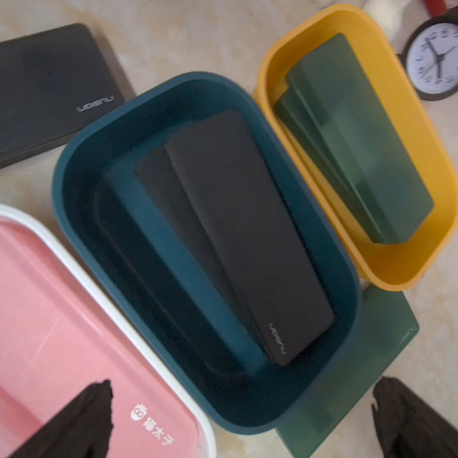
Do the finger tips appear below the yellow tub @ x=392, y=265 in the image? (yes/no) yes
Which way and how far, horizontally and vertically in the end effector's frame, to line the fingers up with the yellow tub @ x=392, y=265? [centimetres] 16cm right, 8cm down
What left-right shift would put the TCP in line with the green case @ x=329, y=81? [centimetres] 8cm right
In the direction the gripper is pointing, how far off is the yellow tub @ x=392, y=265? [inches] about 8in
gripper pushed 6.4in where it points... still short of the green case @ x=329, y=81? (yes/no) yes
